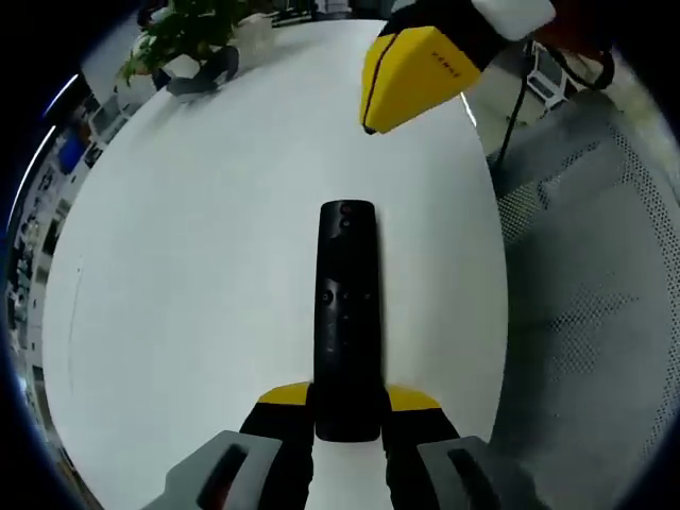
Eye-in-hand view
Which of point x=488, y=367 and point x=179, y=305 is at the greater distance from the camera? Format: JSON
=> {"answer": "point x=179, y=305"}
How far is point x=488, y=367 to point x=377, y=159 in mm? Format: JSON
=> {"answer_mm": 183}
Could you check which is nearer to the camera, point x=185, y=350 or point x=378, y=164? Format: JSON
=> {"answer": "point x=185, y=350"}
Please verify whether the lens is less than 77 mm from point x=377, y=159. Format: JSON
=> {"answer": false}
